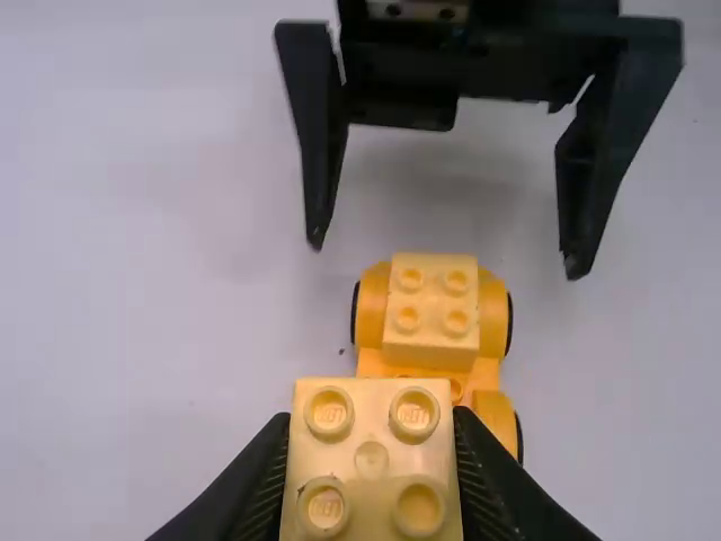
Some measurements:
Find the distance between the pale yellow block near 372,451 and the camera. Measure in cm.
About 8.2cm.

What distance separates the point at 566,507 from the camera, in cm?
Maybe 15.0cm.

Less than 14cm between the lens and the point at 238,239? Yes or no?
No

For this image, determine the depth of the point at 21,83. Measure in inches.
The camera is 12.6in from the point at 21,83.

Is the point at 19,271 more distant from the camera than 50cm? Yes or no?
No

